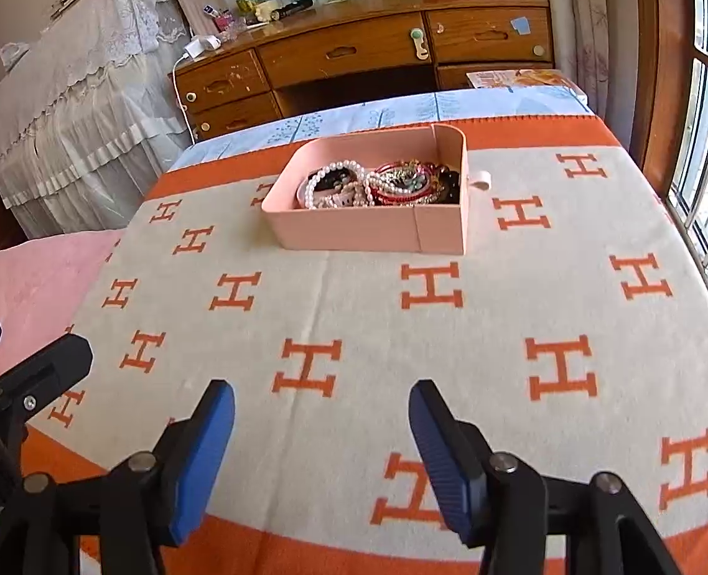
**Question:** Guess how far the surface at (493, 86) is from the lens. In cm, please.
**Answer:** It's about 70.0 centimetres away.

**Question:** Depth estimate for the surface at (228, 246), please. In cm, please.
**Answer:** 38.3 centimetres or so.

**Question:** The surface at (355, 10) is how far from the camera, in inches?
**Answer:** Around 33.8 inches.

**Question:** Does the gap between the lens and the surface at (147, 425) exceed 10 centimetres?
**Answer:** Yes.

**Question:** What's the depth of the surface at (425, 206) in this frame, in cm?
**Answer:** Depth: 26.9 centimetres.

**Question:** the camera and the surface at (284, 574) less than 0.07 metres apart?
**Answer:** No.

